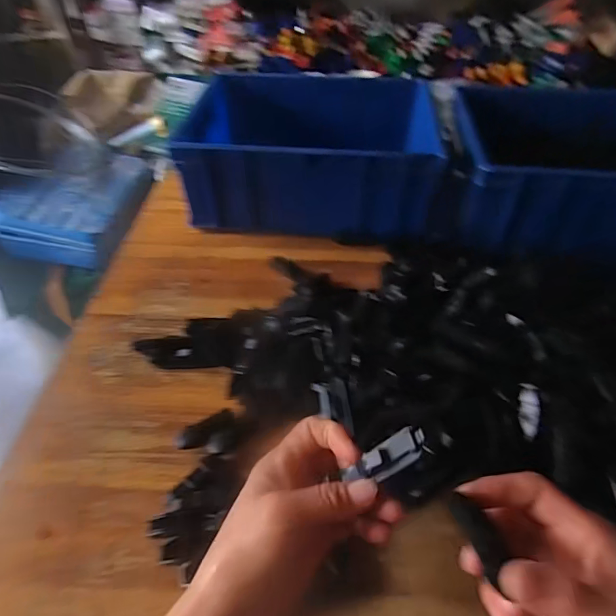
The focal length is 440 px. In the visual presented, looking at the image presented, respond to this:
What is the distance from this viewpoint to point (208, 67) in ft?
5.925

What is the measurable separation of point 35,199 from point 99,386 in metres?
0.997

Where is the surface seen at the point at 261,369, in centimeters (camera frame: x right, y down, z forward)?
(-4.4, 5.9, 42.1)

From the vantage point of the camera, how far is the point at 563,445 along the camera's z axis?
1.151 feet

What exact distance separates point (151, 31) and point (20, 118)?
60.1cm

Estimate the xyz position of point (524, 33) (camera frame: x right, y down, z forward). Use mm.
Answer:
(878, -1112, 1800)

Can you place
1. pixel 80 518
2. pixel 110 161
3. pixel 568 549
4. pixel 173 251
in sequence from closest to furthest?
pixel 568 549 → pixel 80 518 → pixel 173 251 → pixel 110 161

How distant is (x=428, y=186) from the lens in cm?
54.5

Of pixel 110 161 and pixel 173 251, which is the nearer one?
pixel 173 251

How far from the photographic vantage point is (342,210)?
0.589 m

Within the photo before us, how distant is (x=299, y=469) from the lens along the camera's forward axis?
0.265 meters

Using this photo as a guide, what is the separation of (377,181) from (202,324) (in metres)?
0.272

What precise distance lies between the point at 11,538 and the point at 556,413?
0.429m

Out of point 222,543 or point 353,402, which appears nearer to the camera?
point 222,543

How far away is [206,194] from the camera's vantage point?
1.928ft

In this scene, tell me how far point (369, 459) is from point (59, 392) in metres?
0.325

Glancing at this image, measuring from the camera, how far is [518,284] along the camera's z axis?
1.433 feet

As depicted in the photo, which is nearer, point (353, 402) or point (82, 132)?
point (353, 402)

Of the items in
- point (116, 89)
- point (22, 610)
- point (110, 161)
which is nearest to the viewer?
point (22, 610)

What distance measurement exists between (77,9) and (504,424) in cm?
203.5

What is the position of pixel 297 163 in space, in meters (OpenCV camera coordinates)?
(-0.013, -0.180, 0.554)

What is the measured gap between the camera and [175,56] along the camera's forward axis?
1826mm

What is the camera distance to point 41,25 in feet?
5.473
